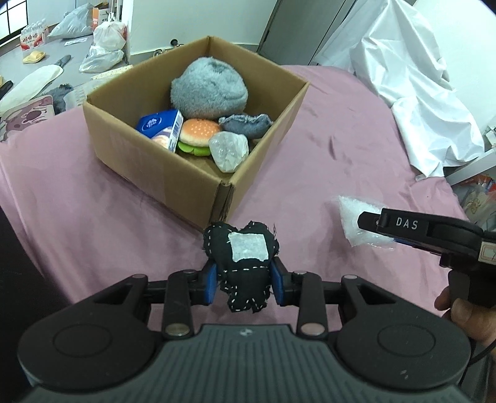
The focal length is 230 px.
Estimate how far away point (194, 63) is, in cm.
22.7
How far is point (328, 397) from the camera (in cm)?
3.5
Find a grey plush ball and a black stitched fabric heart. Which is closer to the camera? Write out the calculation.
Grey plush ball: pixel (210, 90), depth ≈ 22.8 cm
Black stitched fabric heart: pixel (243, 254), depth ≈ 13.4 cm
Comparison: 13.4 < 22.8
Answer: black stitched fabric heart
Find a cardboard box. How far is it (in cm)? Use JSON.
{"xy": [188, 183], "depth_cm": 15.6}
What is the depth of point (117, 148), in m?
0.170
